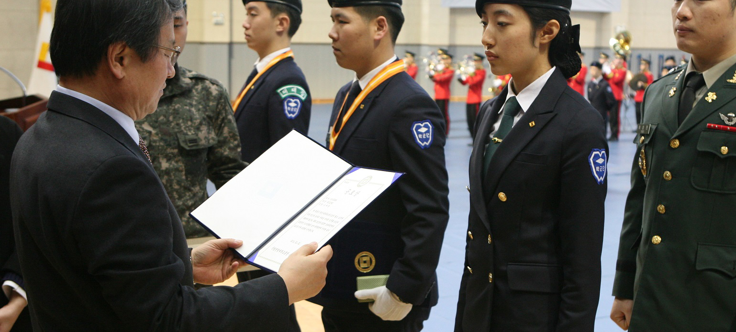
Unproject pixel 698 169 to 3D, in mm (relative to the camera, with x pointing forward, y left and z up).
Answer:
(1839, -859, -9)

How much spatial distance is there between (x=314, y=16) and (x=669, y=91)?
54.0 ft

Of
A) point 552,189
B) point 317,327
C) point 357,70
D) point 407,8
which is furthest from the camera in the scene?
point 407,8

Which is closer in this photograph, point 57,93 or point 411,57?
point 57,93

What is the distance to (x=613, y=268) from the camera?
499 centimetres

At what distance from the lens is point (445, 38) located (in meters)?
18.8

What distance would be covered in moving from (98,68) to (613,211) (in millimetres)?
6496

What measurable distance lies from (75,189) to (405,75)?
4.97 feet

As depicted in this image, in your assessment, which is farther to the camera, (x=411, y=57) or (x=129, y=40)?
(x=411, y=57)

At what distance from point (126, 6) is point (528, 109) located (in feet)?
3.53

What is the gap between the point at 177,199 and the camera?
105 inches

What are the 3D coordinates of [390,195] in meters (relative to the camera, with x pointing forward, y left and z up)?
(2.33, -0.07, -0.09)

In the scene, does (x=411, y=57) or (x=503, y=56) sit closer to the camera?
(x=503, y=56)

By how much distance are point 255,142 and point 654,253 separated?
1.82m

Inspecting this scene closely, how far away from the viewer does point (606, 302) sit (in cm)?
435

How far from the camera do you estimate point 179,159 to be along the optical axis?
2677 millimetres

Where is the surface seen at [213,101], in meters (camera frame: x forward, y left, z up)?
(2.75, 0.58, 0.24)

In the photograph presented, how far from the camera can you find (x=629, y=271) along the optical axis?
6.97 feet

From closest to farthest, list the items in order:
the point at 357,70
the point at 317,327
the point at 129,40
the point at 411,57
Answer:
1. the point at 129,40
2. the point at 357,70
3. the point at 317,327
4. the point at 411,57

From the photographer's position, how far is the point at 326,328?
8.19 feet

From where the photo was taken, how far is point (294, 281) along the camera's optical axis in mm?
1313

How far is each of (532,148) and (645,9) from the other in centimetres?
2108

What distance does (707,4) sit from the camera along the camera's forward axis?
1.84 m
